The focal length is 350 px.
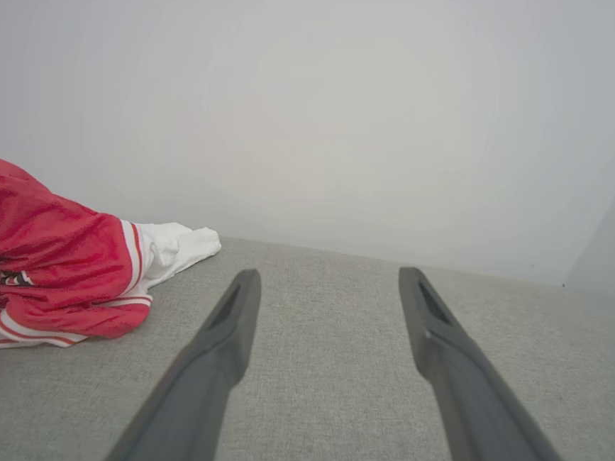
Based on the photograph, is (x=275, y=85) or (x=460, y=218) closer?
(x=275, y=85)

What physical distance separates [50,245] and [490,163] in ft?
2.078

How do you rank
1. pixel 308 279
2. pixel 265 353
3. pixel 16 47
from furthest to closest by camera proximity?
pixel 16 47 → pixel 308 279 → pixel 265 353

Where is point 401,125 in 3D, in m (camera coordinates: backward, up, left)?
(-0.563, 0.175, -0.156)

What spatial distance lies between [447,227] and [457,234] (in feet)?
0.090

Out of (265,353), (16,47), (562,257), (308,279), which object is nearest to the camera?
(265,353)

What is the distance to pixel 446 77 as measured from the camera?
0.530 m

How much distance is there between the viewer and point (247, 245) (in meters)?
0.408

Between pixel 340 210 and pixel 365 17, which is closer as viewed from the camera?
pixel 365 17

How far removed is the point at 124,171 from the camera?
564mm

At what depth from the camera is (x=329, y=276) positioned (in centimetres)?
36.3

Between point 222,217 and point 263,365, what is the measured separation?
0.390 meters

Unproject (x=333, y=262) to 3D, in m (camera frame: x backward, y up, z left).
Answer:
(-0.389, -0.035, -0.029)

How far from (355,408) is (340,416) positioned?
0.039ft

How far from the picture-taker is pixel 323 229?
0.641 metres

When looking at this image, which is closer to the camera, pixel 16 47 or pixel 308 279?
pixel 308 279

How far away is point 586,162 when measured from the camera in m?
0.580

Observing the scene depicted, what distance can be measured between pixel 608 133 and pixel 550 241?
22.4 centimetres

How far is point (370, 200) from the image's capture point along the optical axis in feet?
2.038

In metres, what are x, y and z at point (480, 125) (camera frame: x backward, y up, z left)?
(-0.571, 0.181, -0.299)

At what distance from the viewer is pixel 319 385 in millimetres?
251

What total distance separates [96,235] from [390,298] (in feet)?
0.844

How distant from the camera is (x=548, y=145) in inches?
22.71
